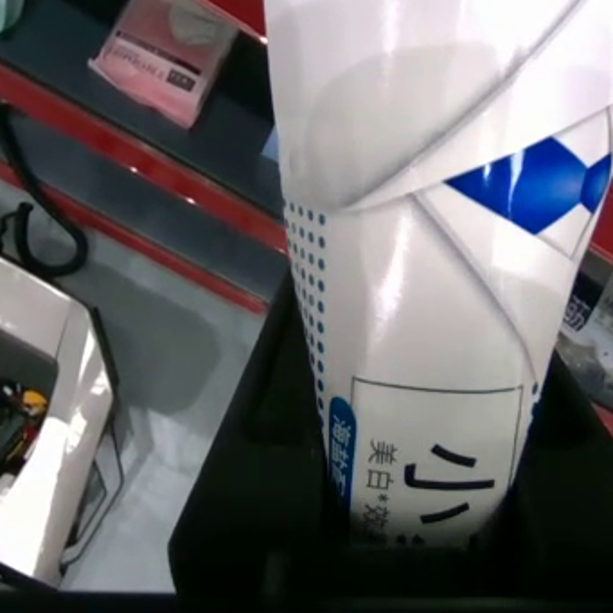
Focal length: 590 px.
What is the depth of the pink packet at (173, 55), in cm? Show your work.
True span ≈ 11.6 cm
Edge pixels: (118, 21), (212, 79)
Apparent span = √((212 − 118)² + (79 − 21)²) = 110 px
Distance from the camera = focal length × true span ÷ apparent span = 590 × 11.6 ÷ 110 = 62.2 cm
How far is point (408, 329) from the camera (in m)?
0.065
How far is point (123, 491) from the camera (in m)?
1.139
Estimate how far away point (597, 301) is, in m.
0.664
